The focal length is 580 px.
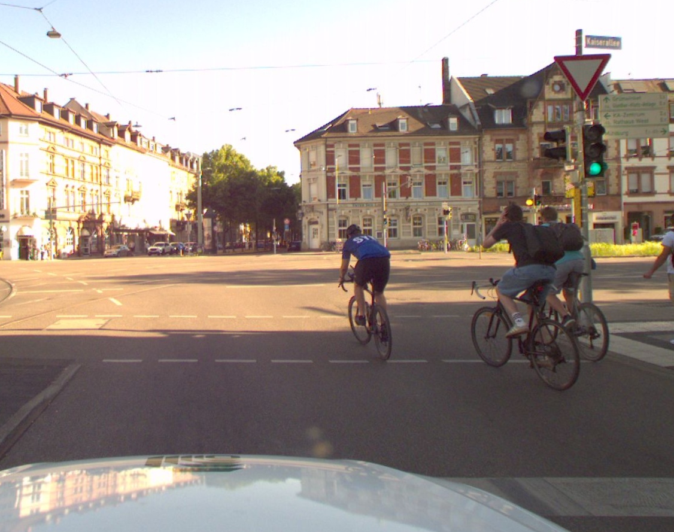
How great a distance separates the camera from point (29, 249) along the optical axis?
50527 mm

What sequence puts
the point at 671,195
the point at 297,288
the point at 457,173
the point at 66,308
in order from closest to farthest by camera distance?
the point at 66,308 < the point at 297,288 < the point at 457,173 < the point at 671,195

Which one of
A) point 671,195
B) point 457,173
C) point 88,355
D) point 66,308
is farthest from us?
point 671,195

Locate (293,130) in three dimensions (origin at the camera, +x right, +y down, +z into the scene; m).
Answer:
(-1.83, -5.22, 22.66)

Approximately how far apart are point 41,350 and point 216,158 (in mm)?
62356

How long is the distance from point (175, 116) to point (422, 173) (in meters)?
44.7

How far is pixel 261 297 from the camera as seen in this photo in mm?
14175

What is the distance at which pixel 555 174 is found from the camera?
6360 centimetres

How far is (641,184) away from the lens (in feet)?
218

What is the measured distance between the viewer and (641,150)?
66424 millimetres

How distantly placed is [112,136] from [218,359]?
72.3 metres

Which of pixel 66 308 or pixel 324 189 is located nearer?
pixel 66 308

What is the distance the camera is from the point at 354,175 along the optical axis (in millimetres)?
59511

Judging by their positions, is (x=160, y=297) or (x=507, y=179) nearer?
(x=160, y=297)

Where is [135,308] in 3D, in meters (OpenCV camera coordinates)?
(-4.09, 0.88, 11.22)

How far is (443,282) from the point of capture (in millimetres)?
18578

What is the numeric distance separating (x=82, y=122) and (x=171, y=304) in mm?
63181

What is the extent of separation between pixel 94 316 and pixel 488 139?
57250 mm

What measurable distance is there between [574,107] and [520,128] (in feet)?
17.6

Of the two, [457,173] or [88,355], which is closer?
[88,355]

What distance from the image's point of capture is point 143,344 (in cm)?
763

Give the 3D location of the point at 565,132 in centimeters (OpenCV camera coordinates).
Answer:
(332, -205, 1006)

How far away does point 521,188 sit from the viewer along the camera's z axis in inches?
2500
